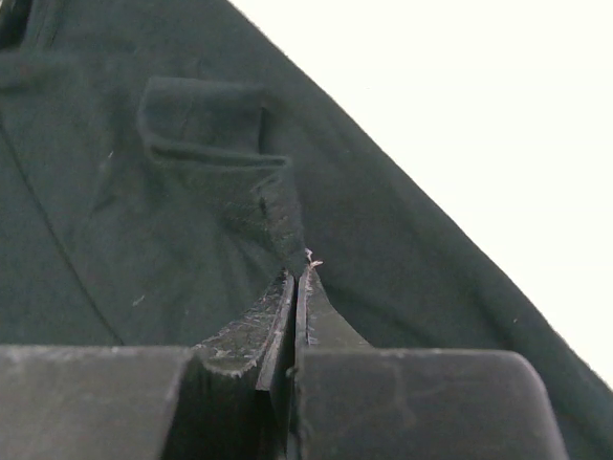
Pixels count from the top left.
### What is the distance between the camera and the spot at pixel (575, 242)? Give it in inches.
I'd estimate 11.2 in.

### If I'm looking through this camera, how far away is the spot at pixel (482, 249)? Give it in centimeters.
I'd say 27.3 cm.

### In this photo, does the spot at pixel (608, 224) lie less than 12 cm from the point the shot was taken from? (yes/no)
No.

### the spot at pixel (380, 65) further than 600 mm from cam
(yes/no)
No.

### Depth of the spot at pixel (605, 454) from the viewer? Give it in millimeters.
Estimated at 258 mm.

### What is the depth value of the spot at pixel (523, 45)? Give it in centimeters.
It's roughly 29.3 cm from the lens.

